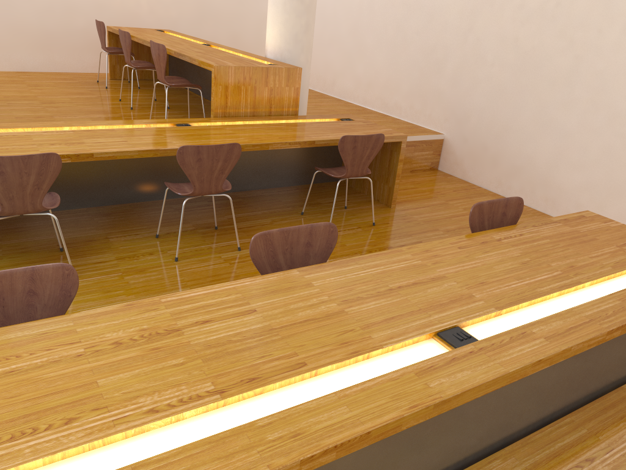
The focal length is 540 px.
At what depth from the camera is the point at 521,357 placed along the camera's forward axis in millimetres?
1564

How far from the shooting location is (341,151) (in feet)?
11.9

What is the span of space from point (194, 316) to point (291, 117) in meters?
3.04

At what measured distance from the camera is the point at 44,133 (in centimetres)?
325

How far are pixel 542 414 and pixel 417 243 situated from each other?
2.12 meters

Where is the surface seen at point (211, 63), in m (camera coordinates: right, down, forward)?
(-0.76, -1.29, 4.07)

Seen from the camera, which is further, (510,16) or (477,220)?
(510,16)

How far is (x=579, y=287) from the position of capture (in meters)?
2.05

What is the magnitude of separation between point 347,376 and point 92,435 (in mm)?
633

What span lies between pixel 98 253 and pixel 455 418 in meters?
2.44

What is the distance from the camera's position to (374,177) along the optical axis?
455cm

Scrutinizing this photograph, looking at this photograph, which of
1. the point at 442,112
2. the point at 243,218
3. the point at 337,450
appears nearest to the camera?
the point at 337,450

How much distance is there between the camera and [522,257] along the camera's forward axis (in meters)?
2.23

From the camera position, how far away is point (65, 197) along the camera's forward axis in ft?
12.2

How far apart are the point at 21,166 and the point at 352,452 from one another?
2.13 m

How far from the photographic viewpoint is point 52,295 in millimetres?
1630

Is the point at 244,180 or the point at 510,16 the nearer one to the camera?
the point at 244,180

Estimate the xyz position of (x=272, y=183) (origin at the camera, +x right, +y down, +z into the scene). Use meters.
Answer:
(-0.34, -0.44, 4.58)

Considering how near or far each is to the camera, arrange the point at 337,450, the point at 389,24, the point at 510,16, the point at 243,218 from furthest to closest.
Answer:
the point at 389,24
the point at 510,16
the point at 243,218
the point at 337,450

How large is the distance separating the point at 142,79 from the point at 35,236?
4013 mm

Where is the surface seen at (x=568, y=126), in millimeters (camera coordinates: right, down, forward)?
(2079, -884, 4417)

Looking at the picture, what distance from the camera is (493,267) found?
211 centimetres

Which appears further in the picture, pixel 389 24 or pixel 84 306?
pixel 389 24
